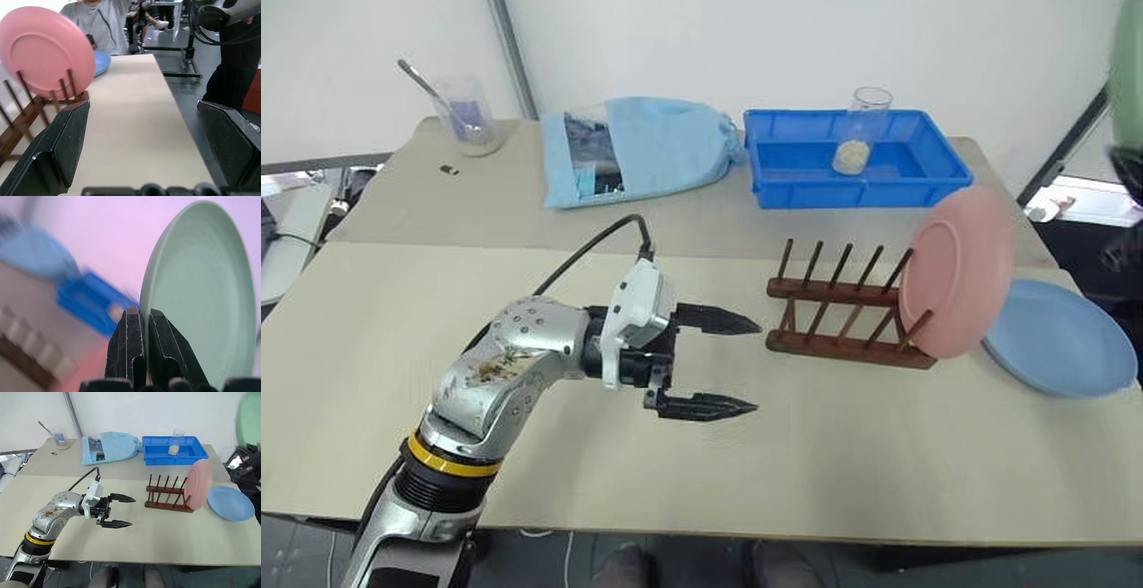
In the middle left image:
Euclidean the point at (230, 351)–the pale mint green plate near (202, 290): 0.088 m
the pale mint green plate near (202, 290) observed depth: 0.152 m
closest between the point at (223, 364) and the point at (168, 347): the point at (168, 347)
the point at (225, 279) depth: 0.180 m
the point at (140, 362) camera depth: 0.060 m
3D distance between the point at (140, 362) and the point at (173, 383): 0.013 m
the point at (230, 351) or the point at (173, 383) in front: the point at (173, 383)
